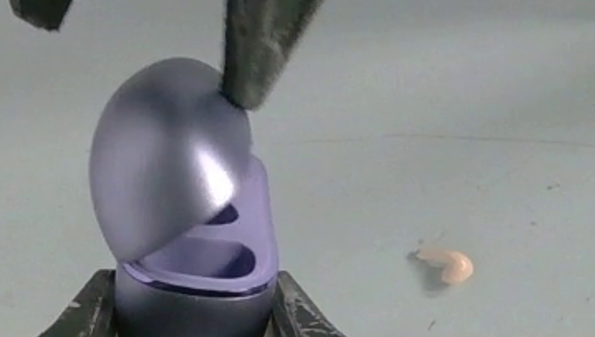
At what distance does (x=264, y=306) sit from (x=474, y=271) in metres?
0.318

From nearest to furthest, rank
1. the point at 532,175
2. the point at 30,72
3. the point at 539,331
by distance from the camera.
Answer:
1. the point at 539,331
2. the point at 532,175
3. the point at 30,72

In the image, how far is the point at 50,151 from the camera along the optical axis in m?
0.486

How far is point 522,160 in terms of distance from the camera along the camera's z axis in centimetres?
44.9

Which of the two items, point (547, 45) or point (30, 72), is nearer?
point (547, 45)

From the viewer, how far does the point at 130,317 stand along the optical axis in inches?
4.74

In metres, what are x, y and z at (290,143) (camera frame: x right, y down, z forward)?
(-0.006, -0.016, 0.469)

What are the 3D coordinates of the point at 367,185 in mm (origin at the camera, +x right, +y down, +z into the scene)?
(41, 11, 451)

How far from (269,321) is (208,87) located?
1.69 inches

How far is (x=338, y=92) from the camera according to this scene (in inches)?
18.99

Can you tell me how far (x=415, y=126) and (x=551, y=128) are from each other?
8.0 cm

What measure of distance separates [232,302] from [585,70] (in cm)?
40.9

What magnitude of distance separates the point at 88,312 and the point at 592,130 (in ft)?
1.311

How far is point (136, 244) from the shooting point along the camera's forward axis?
0.116 metres

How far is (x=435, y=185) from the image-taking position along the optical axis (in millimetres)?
447

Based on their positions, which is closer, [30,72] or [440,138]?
[440,138]

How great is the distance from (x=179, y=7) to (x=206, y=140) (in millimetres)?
431

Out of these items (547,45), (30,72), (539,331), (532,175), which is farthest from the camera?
(30,72)

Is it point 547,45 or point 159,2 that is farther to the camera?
point 159,2

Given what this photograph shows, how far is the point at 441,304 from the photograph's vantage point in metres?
0.415

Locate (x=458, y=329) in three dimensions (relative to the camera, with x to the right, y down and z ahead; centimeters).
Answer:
(8.8, 9.0, 40.8)

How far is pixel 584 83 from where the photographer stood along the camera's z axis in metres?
0.468

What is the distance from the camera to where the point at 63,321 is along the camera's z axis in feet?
0.363
